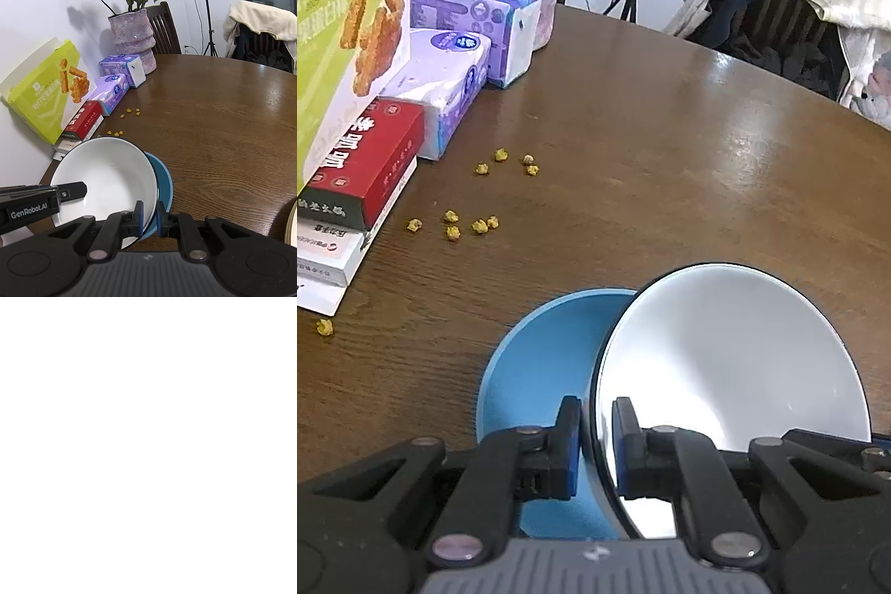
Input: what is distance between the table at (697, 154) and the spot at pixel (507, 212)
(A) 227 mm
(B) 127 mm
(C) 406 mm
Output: (A)
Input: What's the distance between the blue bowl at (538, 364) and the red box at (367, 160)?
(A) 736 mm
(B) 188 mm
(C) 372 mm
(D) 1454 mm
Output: (B)
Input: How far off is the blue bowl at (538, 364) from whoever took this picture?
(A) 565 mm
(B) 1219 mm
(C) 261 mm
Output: (C)
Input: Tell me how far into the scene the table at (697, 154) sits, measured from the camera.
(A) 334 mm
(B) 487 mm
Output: (B)
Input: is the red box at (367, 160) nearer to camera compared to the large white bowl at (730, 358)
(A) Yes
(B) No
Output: (B)
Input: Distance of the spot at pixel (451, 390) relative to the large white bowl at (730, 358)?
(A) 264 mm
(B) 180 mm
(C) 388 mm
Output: (B)
